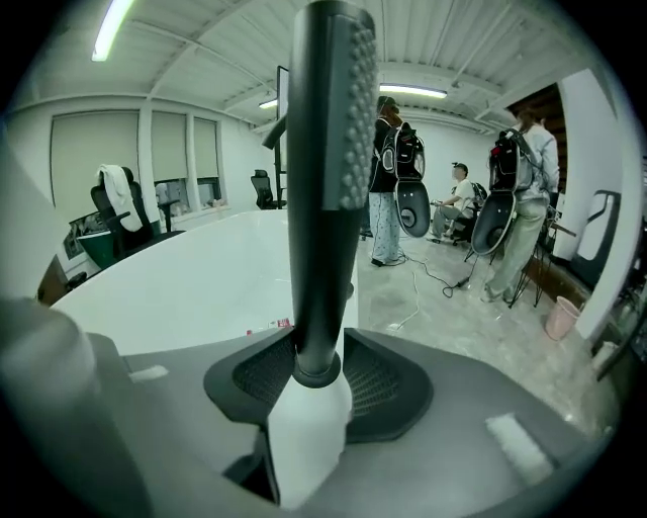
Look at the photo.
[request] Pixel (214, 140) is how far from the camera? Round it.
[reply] About 263 centimetres
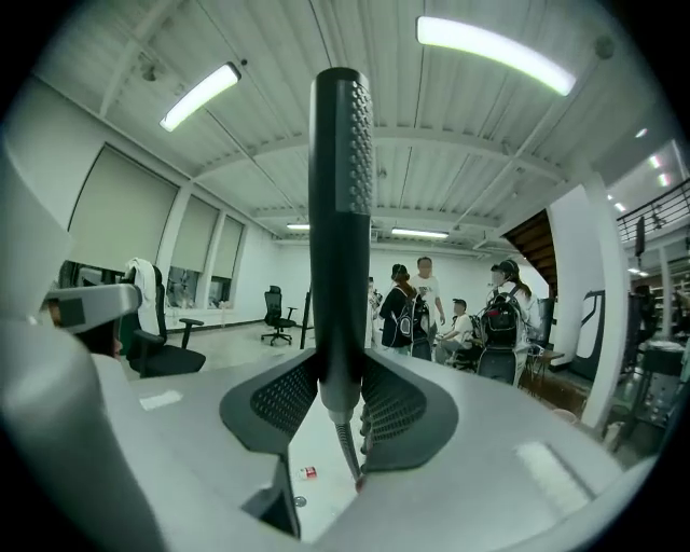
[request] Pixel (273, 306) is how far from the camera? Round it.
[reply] About 313 centimetres
